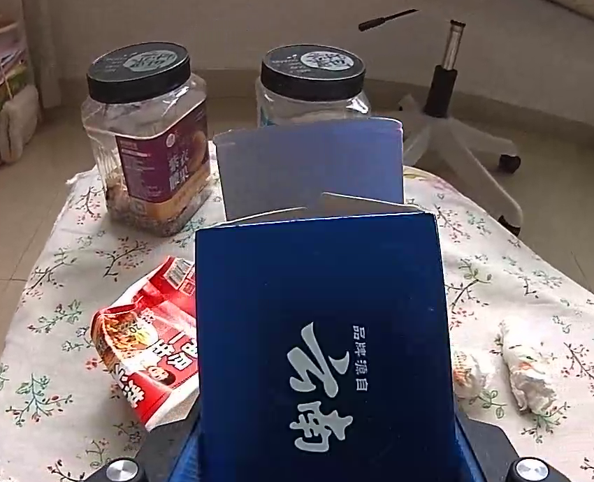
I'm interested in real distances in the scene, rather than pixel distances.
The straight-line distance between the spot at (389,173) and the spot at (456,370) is 21.9 cm.
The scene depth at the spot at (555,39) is 52.6 cm.
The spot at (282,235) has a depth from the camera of 9.6 cm.
